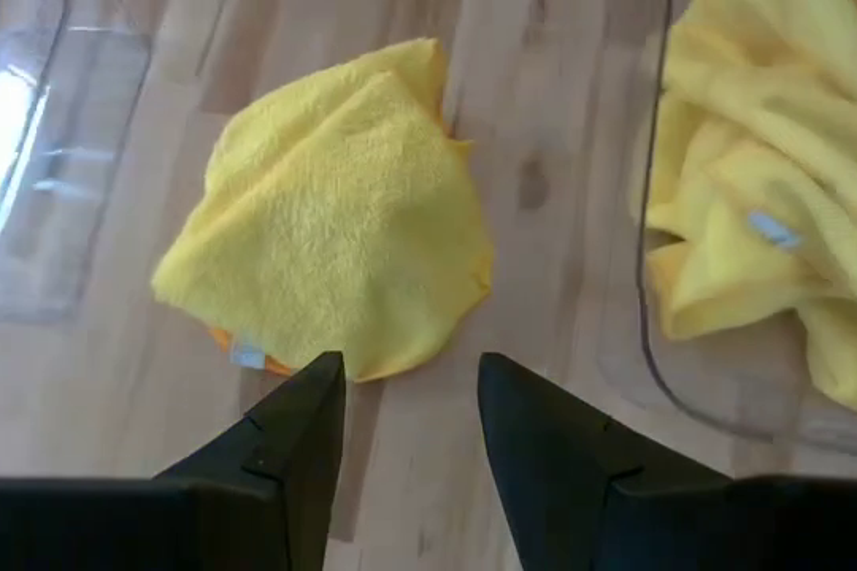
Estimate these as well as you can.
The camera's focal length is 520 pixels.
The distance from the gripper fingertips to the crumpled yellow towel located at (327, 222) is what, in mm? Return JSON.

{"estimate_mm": 160}

